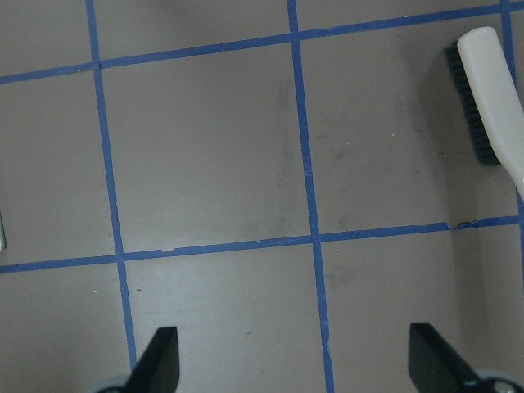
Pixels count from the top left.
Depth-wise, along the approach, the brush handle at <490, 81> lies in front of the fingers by 9.1in.
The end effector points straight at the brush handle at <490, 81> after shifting 8.4in to the right and 6.0in up.
